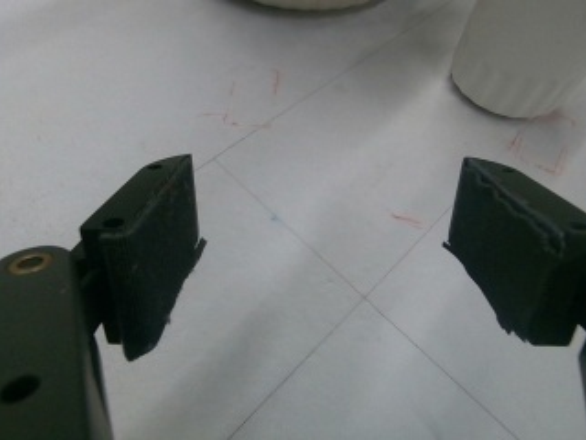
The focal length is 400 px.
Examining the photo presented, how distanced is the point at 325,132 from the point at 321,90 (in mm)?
30

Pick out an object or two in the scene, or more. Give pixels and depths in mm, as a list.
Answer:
- cup (539,50): 172 mm

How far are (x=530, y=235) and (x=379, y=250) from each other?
8.6cm

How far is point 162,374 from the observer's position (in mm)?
136

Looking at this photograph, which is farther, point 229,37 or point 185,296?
point 229,37

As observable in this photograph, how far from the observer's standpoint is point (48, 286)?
0.218 feet

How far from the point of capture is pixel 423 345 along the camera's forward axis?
14.6cm

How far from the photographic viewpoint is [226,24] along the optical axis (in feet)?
0.777

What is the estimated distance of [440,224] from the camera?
174 millimetres

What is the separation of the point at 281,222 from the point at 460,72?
0.128m

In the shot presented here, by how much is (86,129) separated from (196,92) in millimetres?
56

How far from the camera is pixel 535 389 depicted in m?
0.139

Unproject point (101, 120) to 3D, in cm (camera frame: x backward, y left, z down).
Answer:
(-19.4, 9.3, -4.9)

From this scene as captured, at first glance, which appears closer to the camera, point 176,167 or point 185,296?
point 176,167

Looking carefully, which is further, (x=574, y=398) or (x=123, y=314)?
(x=574, y=398)

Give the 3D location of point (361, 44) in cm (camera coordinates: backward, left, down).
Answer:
(-23.3, -4.0, -10.3)

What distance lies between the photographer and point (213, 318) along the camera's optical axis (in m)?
0.147

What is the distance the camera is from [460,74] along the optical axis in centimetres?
20.8
